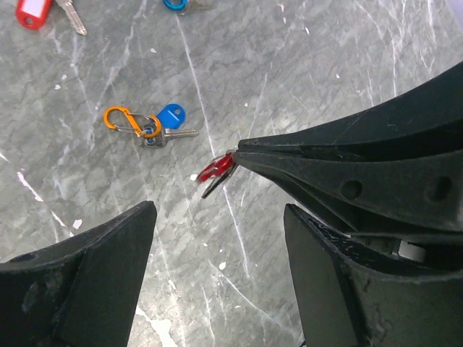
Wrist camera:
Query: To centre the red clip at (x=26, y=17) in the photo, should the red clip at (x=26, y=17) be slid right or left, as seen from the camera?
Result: right
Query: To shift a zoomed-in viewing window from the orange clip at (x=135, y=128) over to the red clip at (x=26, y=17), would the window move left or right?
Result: left
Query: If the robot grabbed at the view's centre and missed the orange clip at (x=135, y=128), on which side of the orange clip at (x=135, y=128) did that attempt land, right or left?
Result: right
